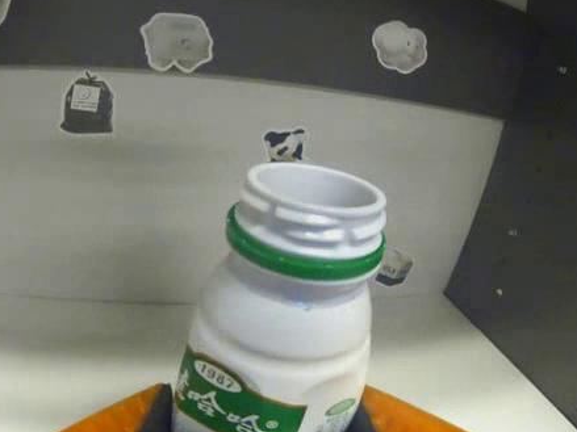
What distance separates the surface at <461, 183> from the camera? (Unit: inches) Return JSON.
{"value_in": 14.1}
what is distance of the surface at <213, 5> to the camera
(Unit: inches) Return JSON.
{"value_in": 9.0}
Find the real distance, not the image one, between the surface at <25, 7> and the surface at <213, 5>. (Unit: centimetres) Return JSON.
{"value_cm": 12.2}
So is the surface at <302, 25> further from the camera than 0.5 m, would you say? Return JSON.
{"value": false}
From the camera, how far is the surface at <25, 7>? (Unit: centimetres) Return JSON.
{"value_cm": 19.2}
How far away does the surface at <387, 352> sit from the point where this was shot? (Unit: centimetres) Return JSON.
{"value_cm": 32.6}
